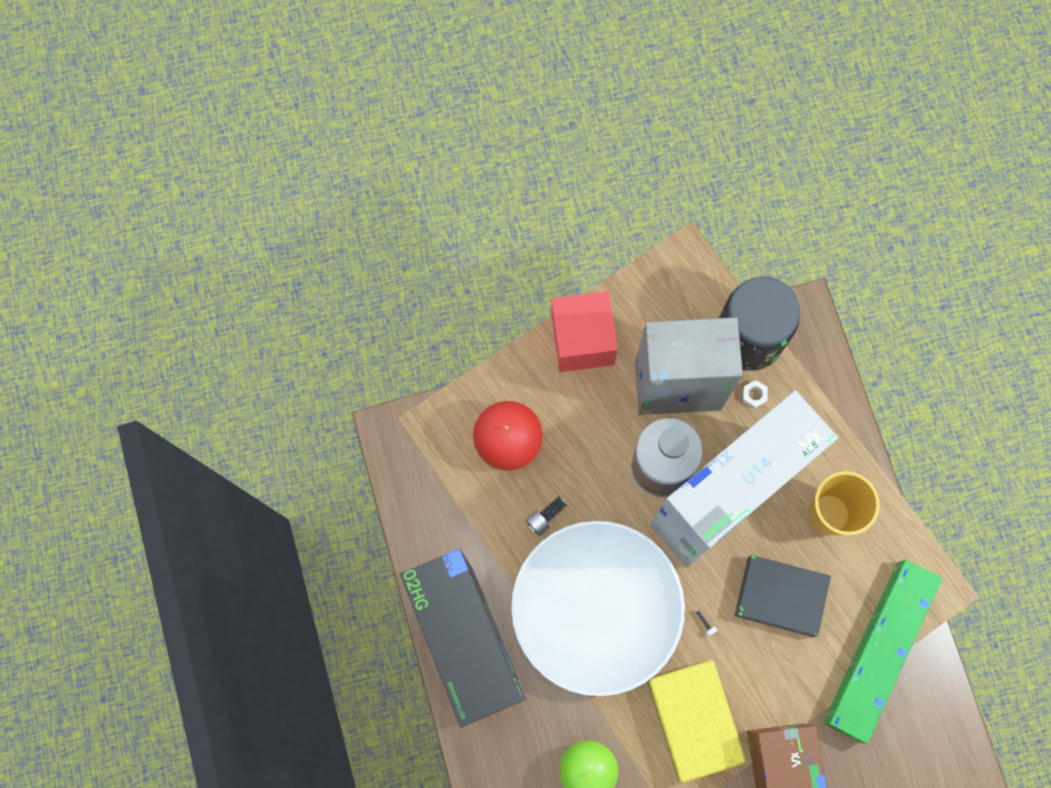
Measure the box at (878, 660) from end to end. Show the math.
Real size ≈ 19.2 cm
Edge pixels: (845, 733), (921, 567)
Apparent size = √((921 − 845)² + (733 − 567)²) = 183 px
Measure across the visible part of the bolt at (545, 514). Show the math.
Real size ≈ 4.7 cm
Edge pixels: (531, 528), (563, 500)
Apparent size = √((563 − 531)² + (528 − 500)²) = 43 px
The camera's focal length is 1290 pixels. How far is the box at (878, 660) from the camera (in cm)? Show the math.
Distance = focal length × real size / apparent size = 1290 × 19.2 / 183 = 135.3 cm
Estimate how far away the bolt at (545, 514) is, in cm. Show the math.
Distance = focal length × real size / apparent size = 1290 × 4.7 / 43 = 141.0 cm
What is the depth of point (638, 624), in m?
1.39
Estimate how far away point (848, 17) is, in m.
2.22
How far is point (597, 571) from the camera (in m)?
1.41
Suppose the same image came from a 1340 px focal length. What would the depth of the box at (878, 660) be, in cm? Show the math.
Distance = focal length × real size / apparent size = 1340 × 19.2 / 183 = 140.6 cm
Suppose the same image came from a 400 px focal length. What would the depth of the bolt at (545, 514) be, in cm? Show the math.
Distance = focal length × real size / apparent size = 400 × 4.7 / 43 = 43.7 cm
